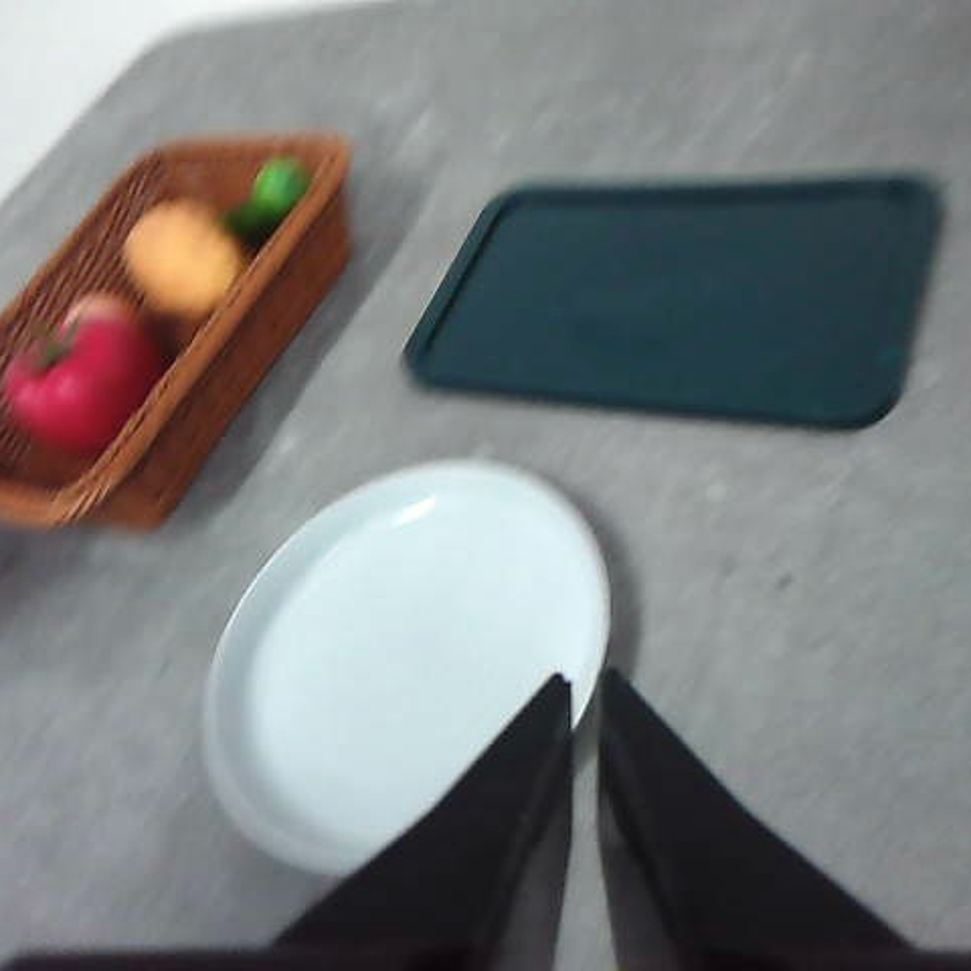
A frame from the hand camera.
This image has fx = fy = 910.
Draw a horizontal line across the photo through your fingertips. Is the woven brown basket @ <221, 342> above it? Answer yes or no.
Yes
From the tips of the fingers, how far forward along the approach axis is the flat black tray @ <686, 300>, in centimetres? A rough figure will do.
36 cm
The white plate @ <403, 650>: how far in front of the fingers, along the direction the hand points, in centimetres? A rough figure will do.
24 cm
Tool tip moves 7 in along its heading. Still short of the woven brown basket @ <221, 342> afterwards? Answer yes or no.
Yes
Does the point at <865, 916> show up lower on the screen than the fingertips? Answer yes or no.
Yes
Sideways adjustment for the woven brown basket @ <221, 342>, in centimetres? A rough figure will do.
19 cm left
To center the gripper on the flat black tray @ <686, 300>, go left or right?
Right
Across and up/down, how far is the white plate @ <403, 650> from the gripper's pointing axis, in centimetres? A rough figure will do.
8 cm left / 14 cm down
